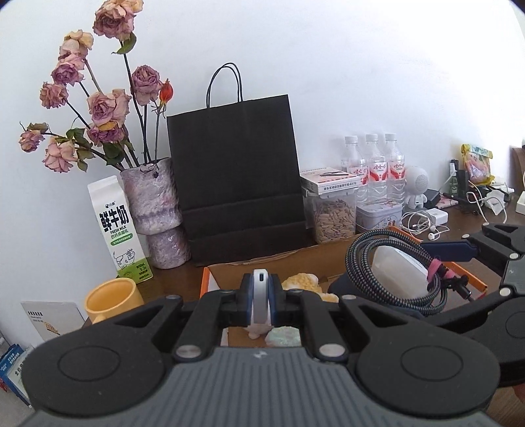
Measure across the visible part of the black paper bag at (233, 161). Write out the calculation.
True size ≈ 25.0 cm
Edge pixels: (173, 170), (296, 153)
Size in pixels = √((296 − 173)² + (170 − 153)²) = 124 px
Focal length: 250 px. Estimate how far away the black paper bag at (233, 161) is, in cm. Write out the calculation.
Distance = focal length × true size ÷ size in pixels = 250 × 25.0 ÷ 124 = 50.4 cm
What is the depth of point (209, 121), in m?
0.46
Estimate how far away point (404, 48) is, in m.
0.51
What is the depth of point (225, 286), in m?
0.38
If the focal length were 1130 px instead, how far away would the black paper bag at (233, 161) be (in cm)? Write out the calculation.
Distance = focal length × true size ÷ size in pixels = 1130 × 25.0 ÷ 124 = 227.8 cm
